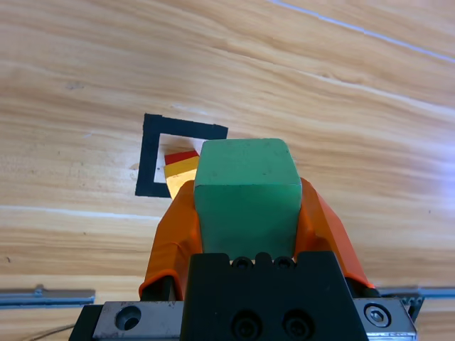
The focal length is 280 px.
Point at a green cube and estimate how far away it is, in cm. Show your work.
Pixel: (247, 184)
Edges: (195, 199), (301, 197)
Size in the image = sqrt((301 - 195)**2 + (199 - 197)**2) = 106 px
Actual size ~ 4.2 cm
Distance = focal length * actual size / size in the image = 280 * 4.2 / 106 = 11.1 cm
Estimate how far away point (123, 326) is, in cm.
7.4
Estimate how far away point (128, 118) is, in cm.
32.3
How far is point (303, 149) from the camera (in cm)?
39.2
